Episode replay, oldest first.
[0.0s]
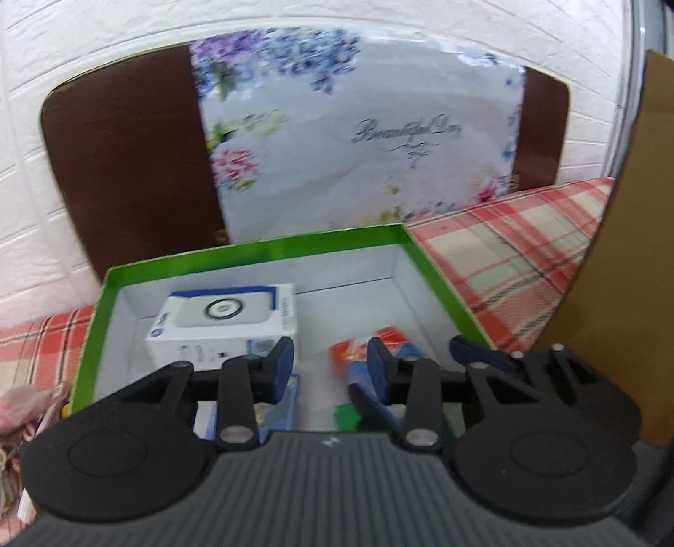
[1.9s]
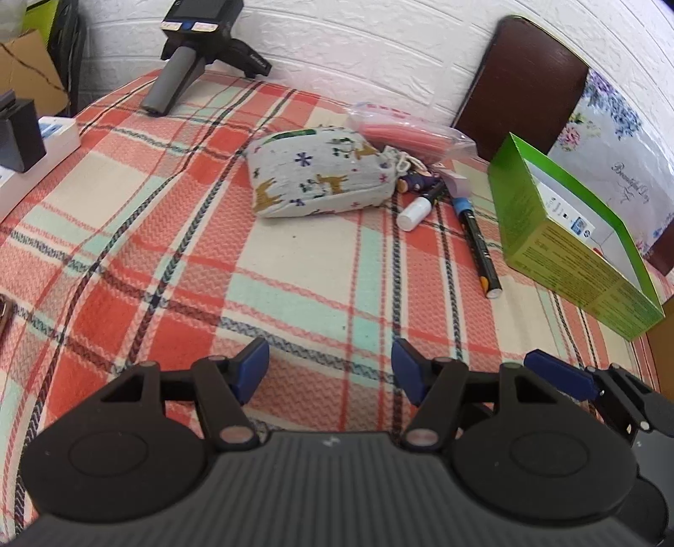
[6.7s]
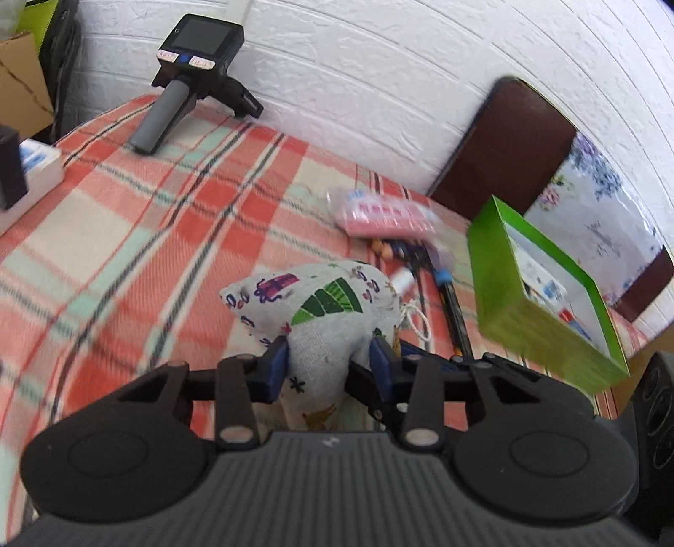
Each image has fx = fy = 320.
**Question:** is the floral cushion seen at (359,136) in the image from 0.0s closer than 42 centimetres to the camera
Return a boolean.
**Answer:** true

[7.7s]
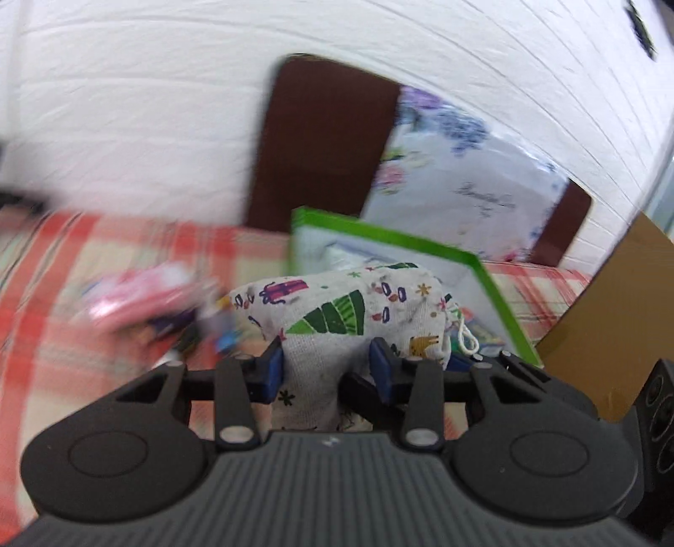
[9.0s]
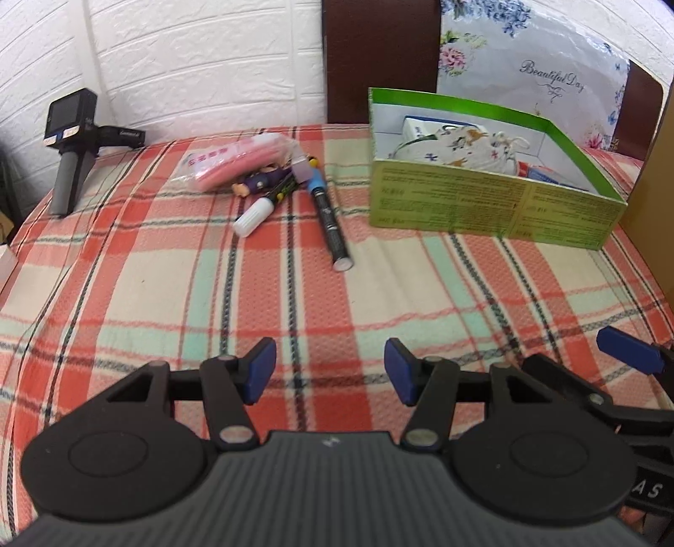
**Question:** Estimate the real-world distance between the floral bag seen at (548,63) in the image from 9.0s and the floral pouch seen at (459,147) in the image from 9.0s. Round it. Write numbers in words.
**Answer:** thirty-six centimetres

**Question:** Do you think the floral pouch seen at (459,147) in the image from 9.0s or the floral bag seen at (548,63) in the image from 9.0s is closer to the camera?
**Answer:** the floral pouch

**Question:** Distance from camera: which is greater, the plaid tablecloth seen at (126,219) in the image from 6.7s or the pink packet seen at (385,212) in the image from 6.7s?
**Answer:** the pink packet

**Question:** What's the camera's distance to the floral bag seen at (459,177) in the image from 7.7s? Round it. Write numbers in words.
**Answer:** forty-six centimetres

